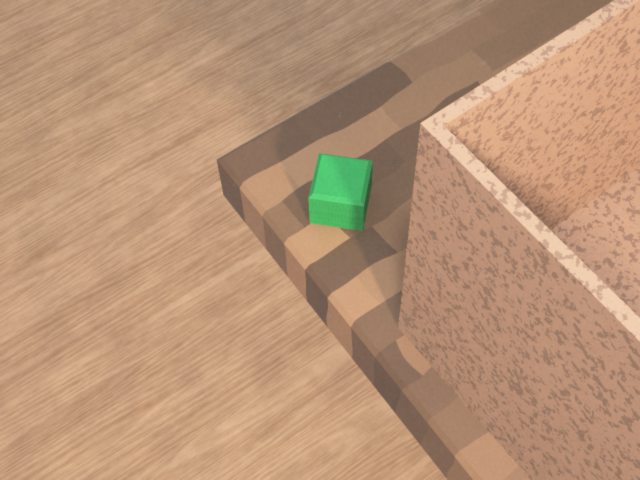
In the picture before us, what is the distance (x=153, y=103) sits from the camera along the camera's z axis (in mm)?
1500

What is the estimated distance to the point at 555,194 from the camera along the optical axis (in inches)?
13.50

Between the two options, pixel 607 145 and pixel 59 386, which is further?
pixel 59 386

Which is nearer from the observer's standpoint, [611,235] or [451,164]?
[451,164]

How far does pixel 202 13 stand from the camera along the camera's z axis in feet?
5.22

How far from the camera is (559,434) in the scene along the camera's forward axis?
0.28 m

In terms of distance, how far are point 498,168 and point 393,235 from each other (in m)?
0.09

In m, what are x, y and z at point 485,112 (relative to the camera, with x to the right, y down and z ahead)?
(0.043, -0.033, 0.259)

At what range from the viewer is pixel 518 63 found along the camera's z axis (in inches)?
10.20

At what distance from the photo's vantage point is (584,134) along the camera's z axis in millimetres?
318

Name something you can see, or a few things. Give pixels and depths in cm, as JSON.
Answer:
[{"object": "block", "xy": [340, 191], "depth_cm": 35.9}]

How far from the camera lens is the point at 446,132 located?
248mm

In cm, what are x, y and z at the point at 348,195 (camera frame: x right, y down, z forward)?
(1.0, -1.6, 35.8)

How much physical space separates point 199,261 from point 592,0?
981 mm

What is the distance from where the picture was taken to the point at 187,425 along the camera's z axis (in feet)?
4.07

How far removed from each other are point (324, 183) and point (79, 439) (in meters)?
0.96

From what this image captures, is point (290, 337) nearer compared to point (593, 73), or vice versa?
point (593, 73)

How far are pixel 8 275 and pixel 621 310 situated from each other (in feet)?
4.05
